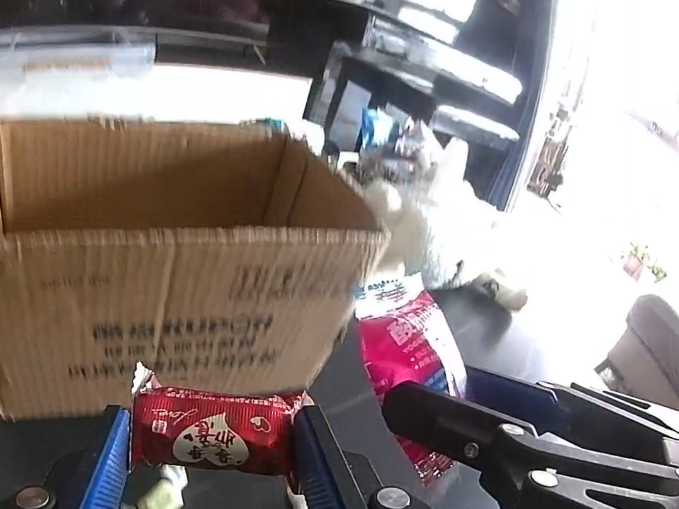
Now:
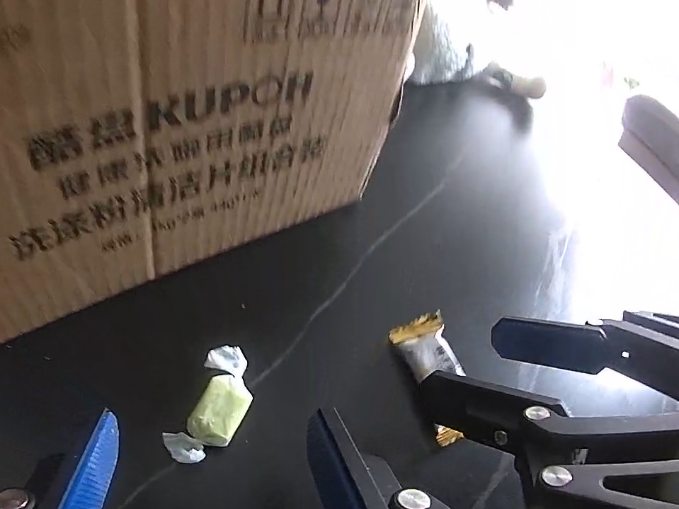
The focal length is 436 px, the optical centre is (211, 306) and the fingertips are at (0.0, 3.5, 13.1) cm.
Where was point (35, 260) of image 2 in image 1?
[78, 382]
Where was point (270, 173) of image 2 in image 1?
[236, 366]
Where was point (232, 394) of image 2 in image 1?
[170, 496]
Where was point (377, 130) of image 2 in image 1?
[322, 350]
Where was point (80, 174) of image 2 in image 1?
[118, 347]
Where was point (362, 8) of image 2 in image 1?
[316, 282]
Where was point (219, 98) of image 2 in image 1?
[208, 325]
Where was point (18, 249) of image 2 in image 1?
[70, 373]
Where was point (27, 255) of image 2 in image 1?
[74, 378]
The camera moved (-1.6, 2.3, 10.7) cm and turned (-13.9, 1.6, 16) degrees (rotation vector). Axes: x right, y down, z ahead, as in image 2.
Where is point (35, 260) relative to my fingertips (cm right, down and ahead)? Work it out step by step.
Match in image 1: (78, 382)
Lens distortion: too large to triangulate
Estimated depth ~ 15.2 cm
Right of the camera ~ -6.5 cm
Down from the camera ~ -1.7 cm
Offset = (right, down, depth) - fingertips = (-6.5, -1.7, 15.2) - (0.0, 3.5, 13.1) = (-6.5, -5.2, 2.1) cm
Would the fingertips close on that exact spot? no
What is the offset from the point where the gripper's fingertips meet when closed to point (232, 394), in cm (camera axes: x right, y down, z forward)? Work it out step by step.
Match in image 1: (170, 496)
Lens distortion: large, but it has little effect on this depth
Without the rotation = (170, 496) rotated by (13.9, -1.6, -16) degrees = (197, 387)
Disparity in x = 197 - 232 = -35 px
Pixels from centre = 197 - 211 = -14 px
Depth = (focal length * move right - pixels from centre * move ahead) / disparity = (436 * (-1.6) - (-14) * 10.7) / (-35) = (-697.6 - (-149.8)) / (-35) = -547.8 / (-35) = 15.7 cm
Right of the camera = (x - centre x) * depth / focal length = (232 - 211) * 15.7 / 436 = 0.8 cm
Down from the camera = (y - centre y) * depth / focal length = (394 - 306) * 15.7 / 436 = 3.2 cm
Offset = (right, down, depth) - fingertips = (0.8, 3.2, 15.7) - (0.0, 3.5, 13.1) = (0.8, -0.3, 2.6) cm
Would the fingertips close on that exact spot? no
